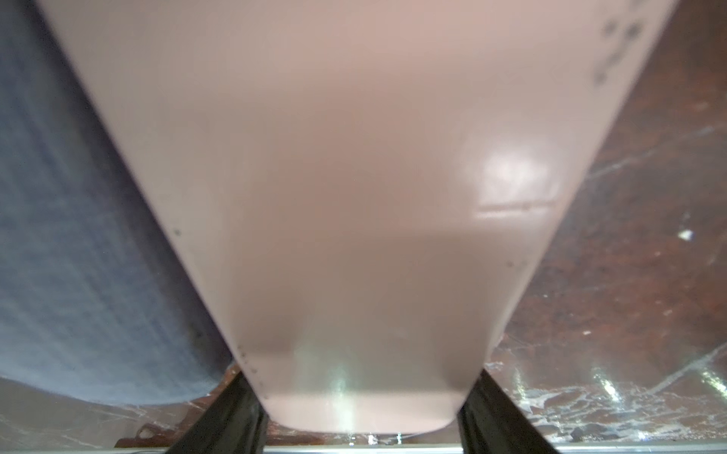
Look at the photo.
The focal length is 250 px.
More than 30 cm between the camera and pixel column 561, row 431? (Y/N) N
